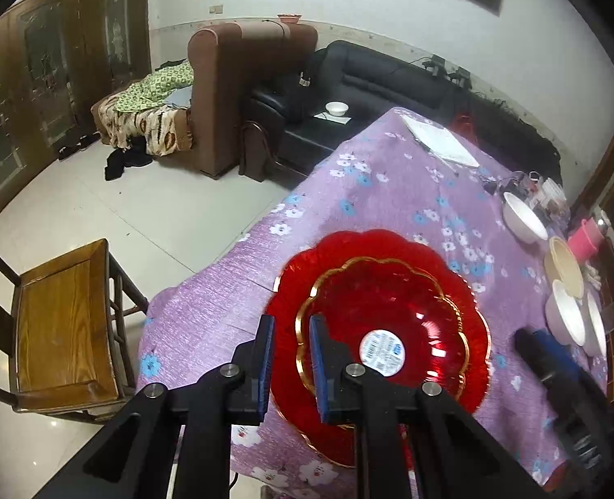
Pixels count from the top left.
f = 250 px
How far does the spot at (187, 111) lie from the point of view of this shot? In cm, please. It's roughly 113.6 cm from the lens.
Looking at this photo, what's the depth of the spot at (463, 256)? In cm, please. 30.0 cm, roughly.
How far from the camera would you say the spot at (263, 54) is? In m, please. 1.033 m.
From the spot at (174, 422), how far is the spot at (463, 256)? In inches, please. That's roughly 14.0 in.
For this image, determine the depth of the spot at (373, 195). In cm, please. It's 33.2 cm away.
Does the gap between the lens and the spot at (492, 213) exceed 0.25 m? yes
